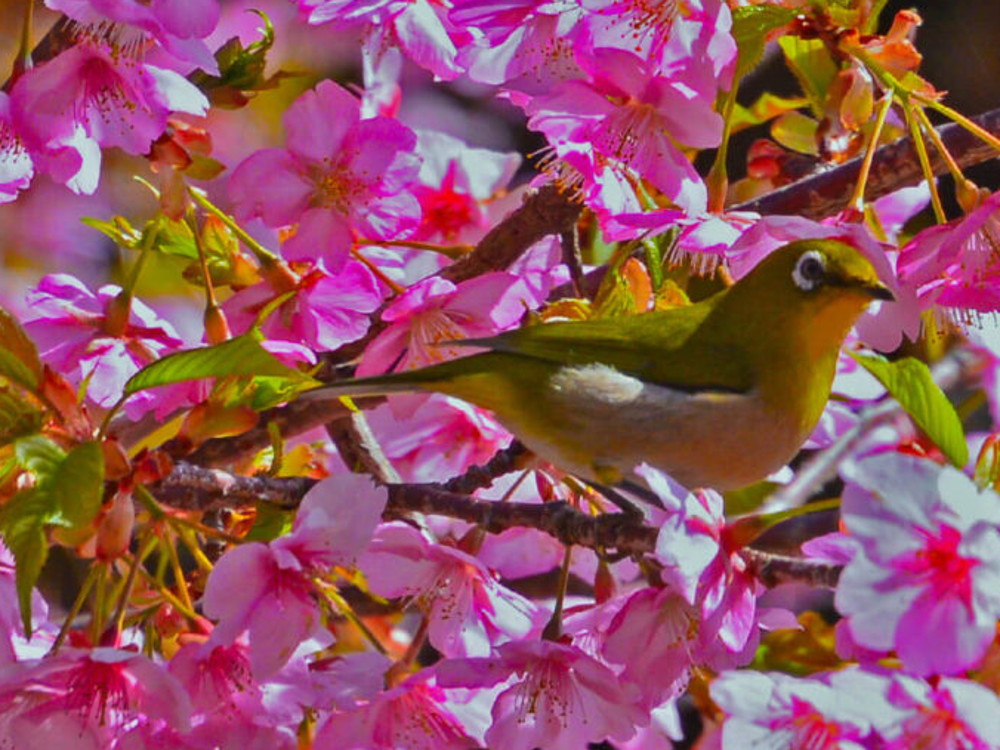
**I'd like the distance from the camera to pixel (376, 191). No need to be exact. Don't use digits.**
four hundred sixty-eight millimetres

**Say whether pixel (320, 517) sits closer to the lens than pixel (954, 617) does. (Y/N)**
N

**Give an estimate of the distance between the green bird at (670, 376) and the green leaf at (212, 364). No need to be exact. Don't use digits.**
ninety millimetres

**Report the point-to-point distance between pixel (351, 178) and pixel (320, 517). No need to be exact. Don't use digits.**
eighty-nine millimetres

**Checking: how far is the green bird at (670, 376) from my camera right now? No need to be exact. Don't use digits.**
four hundred thirty-five millimetres

